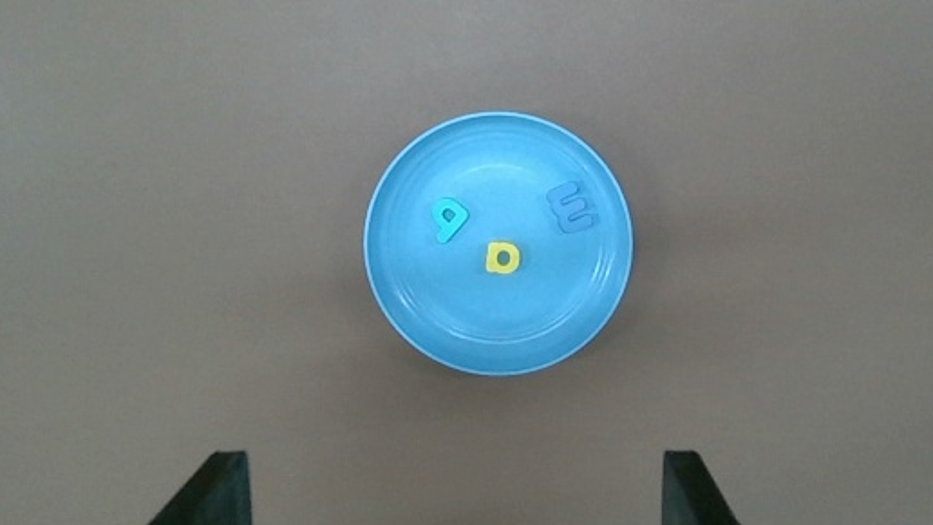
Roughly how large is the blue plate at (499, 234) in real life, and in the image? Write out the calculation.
Actual size: about 19.7 cm
Opposite edges: (364, 243), (631, 243)
Size in the image = 631 - 364 = 267 px
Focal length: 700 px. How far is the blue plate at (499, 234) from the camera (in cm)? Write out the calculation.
Depth = focal length * actual size / size in the image = 700 * 19.7 / 267 = 51.6 cm
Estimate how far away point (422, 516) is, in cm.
56.7
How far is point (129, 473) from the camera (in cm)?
56.1
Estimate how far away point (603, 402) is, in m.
0.556
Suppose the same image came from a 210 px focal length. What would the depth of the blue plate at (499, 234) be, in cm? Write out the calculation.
Depth = focal length * actual size / size in the image = 210 * 19.7 / 267 = 15.5 cm
